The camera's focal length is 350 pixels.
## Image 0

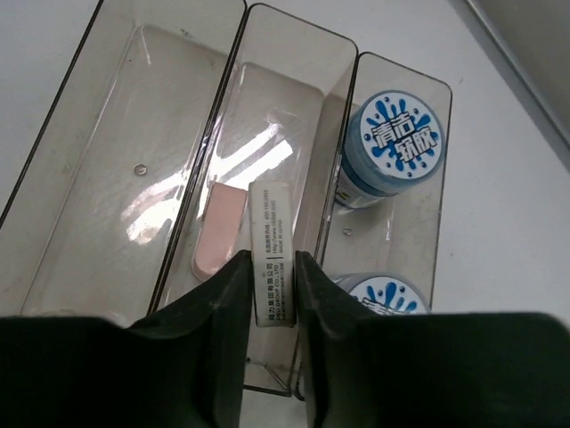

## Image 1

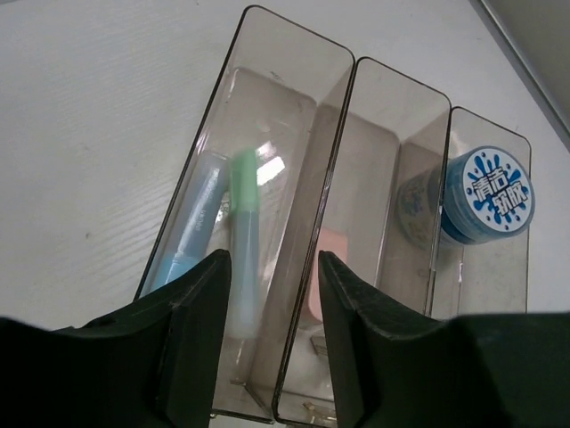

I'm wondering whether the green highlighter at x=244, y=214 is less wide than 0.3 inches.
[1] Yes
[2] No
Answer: 2
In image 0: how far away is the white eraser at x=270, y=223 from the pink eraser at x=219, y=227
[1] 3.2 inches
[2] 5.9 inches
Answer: 1
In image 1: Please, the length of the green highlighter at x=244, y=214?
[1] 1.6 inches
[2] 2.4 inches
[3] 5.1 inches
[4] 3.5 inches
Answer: 3
